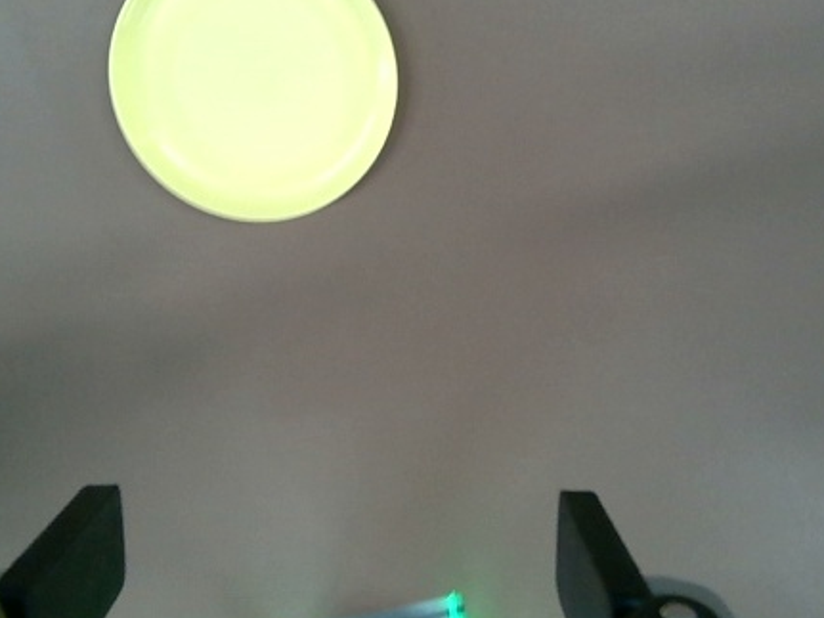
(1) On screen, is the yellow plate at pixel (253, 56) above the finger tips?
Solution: yes
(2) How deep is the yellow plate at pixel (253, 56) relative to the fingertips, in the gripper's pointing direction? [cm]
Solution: 34.1
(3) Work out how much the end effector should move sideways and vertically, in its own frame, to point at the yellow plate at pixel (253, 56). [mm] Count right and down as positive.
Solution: (-80, -142)
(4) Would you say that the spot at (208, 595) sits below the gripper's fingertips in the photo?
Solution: yes
